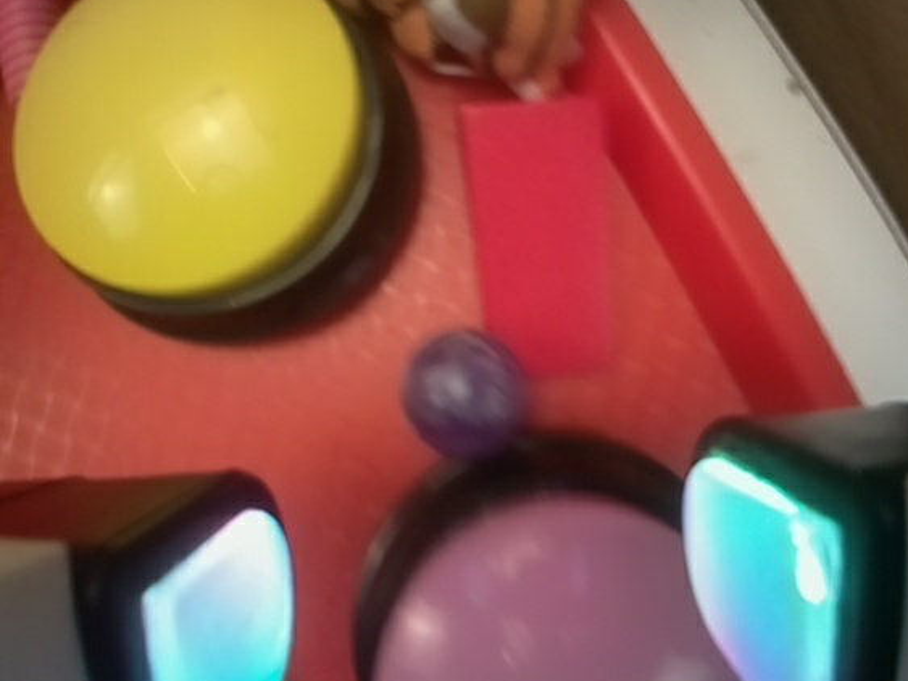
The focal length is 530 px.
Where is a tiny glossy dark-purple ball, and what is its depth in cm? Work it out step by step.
Position in the image: (465, 389)
Edges: (419, 348), (510, 439)
Apparent span = sqrt((510 - 419)^2 + (439 - 348)^2) = 129 px
Real span ≈ 2.6 cm
Distance = focal length * real span / apparent span = 530 * 2.6 / 129 = 10.7 cm
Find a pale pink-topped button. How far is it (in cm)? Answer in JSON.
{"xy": [541, 604], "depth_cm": 9.3}
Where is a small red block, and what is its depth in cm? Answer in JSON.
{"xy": [533, 226], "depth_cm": 11.4}
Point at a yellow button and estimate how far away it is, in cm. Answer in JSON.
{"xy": [186, 118], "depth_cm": 9.2}
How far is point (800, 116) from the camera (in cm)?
13.9
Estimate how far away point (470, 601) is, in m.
0.093
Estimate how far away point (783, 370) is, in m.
0.116
